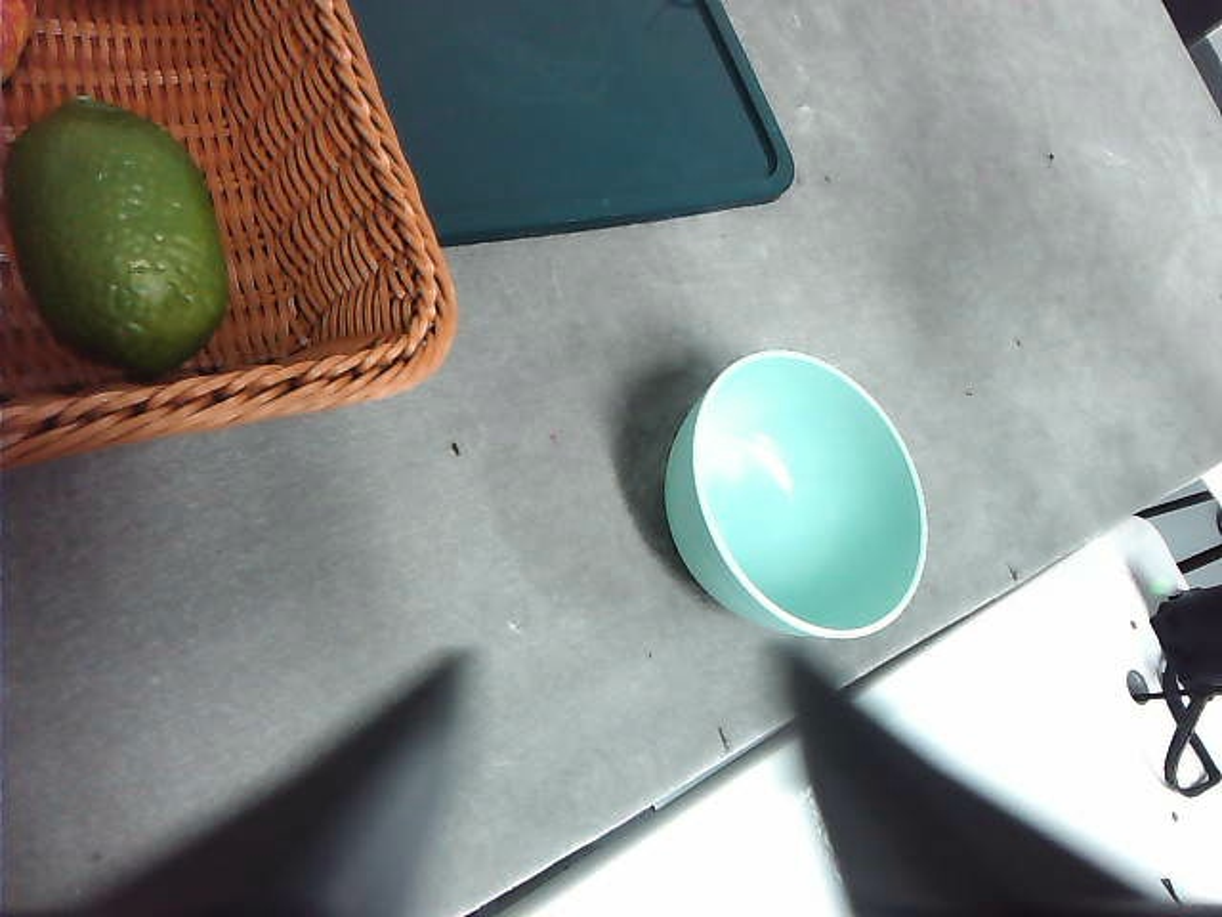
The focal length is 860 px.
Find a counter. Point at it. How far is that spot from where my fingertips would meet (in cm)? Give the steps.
Where the fingertips would meet: pixel (632, 668), depth ≈ 12.3 cm
Counter: pixel (478, 574), depth ≈ 32.3 cm
Forward = object depth - fingertip depth = 32.3 - 12.3 = 20.0 cm
Right of the fingertips ≈ -5.6 cm
Down from the fingertips ≈ 1.3 cm
Distance = √(forward² + right² + down²) = √(20.0² + (-5.6)² + 1.3²) = 20.8 cm
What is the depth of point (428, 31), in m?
0.39
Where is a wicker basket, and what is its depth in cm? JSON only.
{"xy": [363, 230], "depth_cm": 29.7}
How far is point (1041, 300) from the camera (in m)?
0.59
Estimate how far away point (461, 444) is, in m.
0.34
